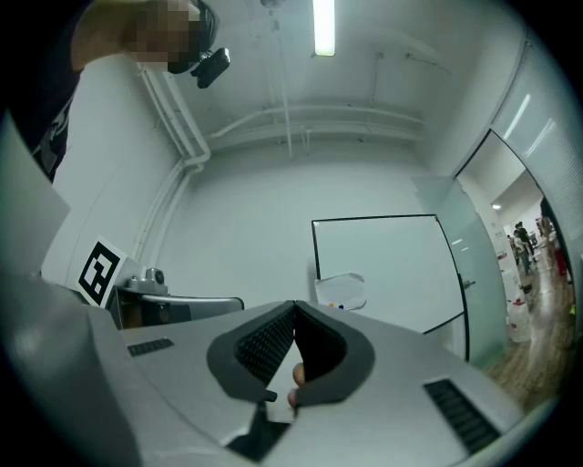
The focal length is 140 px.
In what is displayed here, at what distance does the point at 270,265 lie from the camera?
1.201 m

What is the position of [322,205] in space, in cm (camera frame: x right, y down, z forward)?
(31.0, -32.2, 146.6)

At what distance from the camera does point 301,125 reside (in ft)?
5.505

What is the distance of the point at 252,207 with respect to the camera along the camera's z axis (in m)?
1.527

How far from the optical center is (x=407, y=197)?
4.693 feet

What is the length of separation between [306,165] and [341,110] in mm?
1110

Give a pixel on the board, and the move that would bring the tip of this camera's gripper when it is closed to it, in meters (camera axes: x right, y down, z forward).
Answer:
[391,265], offset (0.667, 0.156, 0.695)

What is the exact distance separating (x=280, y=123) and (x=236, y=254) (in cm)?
204.7

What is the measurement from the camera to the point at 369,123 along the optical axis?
1.633 meters

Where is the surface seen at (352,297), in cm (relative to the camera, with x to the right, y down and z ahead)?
(34.7, 37.4, 73.8)

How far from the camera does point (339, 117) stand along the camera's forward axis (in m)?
1.723

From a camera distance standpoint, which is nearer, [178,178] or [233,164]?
[178,178]

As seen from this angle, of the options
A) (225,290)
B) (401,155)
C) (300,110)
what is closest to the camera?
(225,290)

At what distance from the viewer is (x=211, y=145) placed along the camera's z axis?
1.850 m

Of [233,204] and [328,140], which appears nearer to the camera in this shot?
[233,204]

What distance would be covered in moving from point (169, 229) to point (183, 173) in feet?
2.730

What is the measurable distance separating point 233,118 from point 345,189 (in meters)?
2.054

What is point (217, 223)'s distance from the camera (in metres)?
1.470
